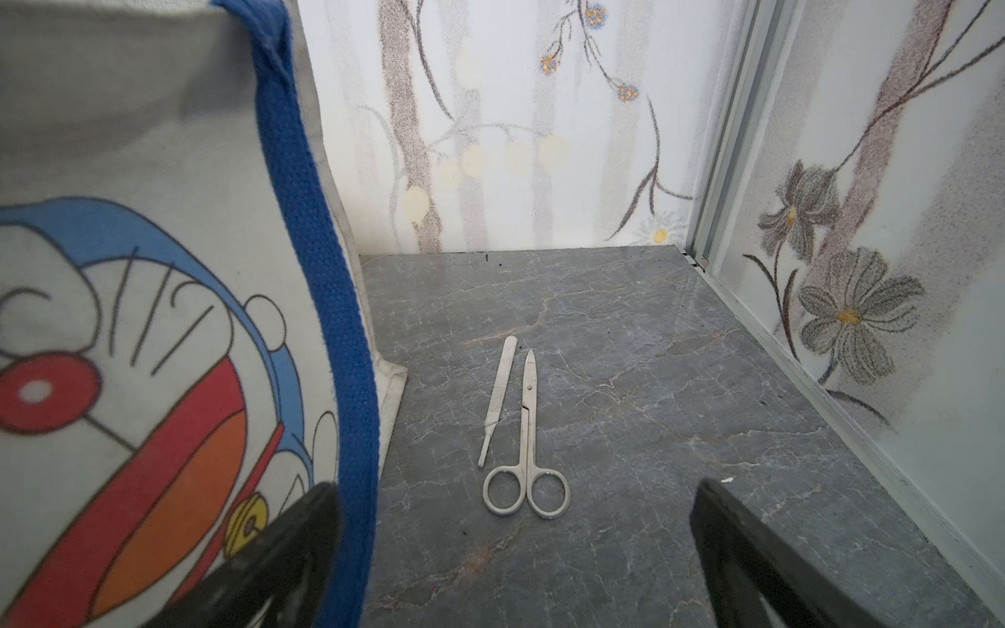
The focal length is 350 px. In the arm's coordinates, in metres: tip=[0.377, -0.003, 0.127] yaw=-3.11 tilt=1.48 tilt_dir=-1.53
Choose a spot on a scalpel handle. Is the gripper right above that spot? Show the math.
Scalpel handle: at (498, 399)
Spot straight below the gripper: below the picture
Gap right in the picture ≈ -0.016 m
Gap up in the picture ≈ 0.150 m
Picture right, in the arm's axes = (cos(yaw), sin(yaw)) = (cos(-3.11), sin(-3.11)) = (-1.000, -0.032)
Picture up, in the arm's axes = (-sin(yaw), cos(yaw)) = (0.032, -1.000)
Move = gap right × picture right + gap up × picture up = -0.016 × (-1.000, -0.032) + 0.150 × (0.032, -1.000) = (0.021, -0.149) m
Target = tip + move = (0.377, -0.003) + (0.021, -0.149) = (0.398, -0.152) m
Distance to move = √(0.021² + (-0.149)²) = 0.150 m
Lined up (within 0.02 m)? 0.150 ≥ 0.02, so no
